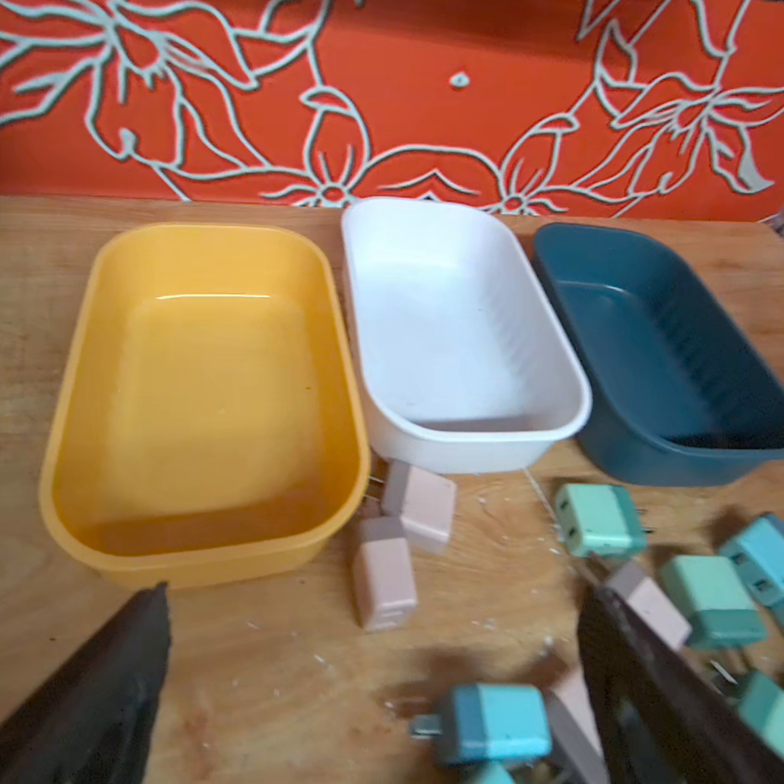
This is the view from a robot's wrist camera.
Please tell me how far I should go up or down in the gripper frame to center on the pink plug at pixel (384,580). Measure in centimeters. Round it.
It's 15 centimeters down.
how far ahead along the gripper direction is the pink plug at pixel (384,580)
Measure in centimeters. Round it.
Looks like 12 centimeters.
